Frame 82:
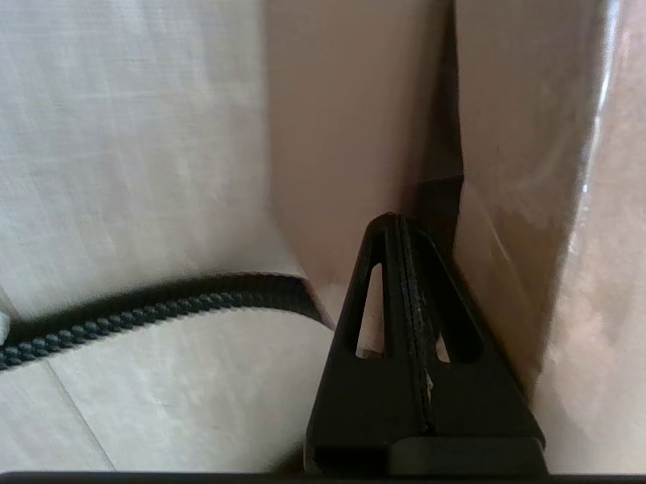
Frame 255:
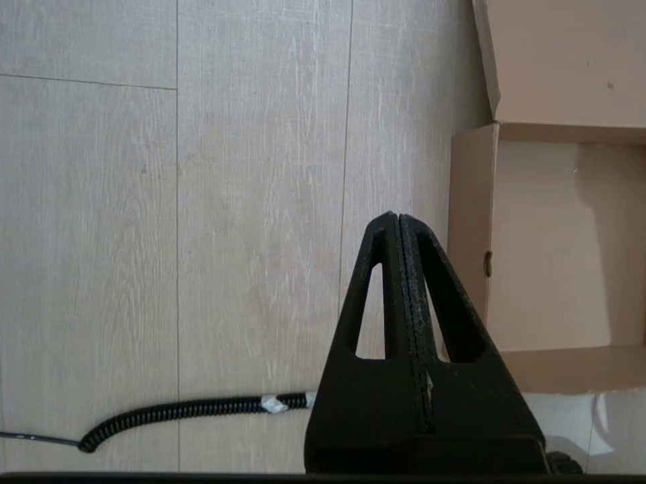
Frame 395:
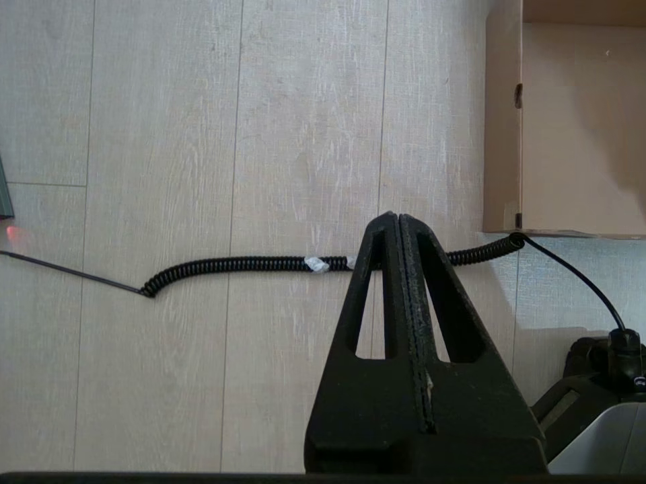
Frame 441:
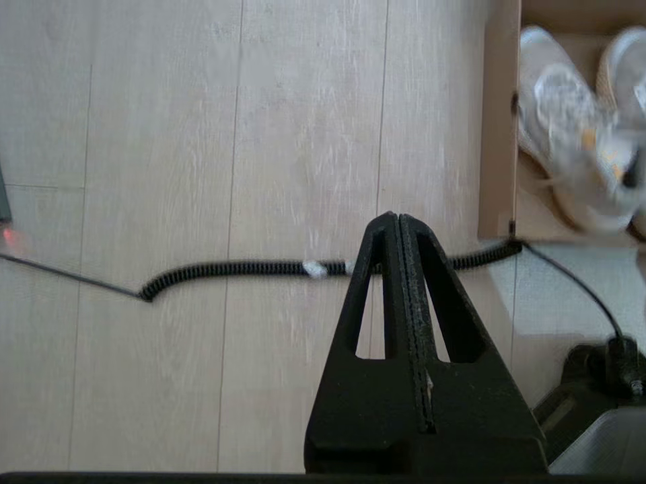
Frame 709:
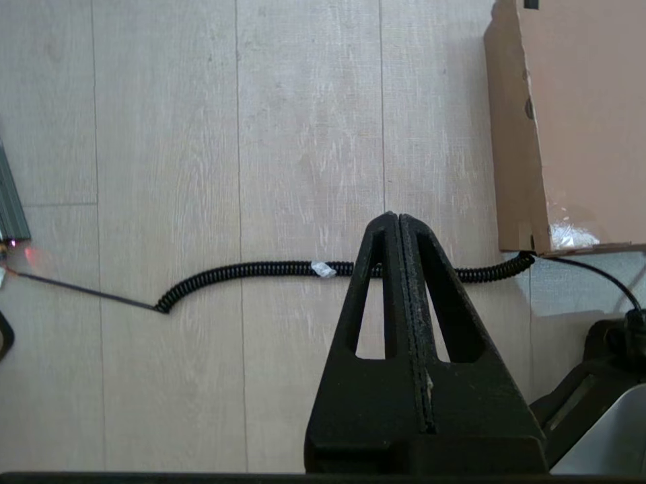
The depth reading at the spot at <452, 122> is 627 mm.
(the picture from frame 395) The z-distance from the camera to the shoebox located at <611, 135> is 613 mm.
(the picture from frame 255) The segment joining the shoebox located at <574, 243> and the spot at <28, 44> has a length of 722 mm.
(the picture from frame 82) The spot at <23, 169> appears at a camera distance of 220 mm.
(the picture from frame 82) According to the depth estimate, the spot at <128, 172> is 237 mm from the camera.
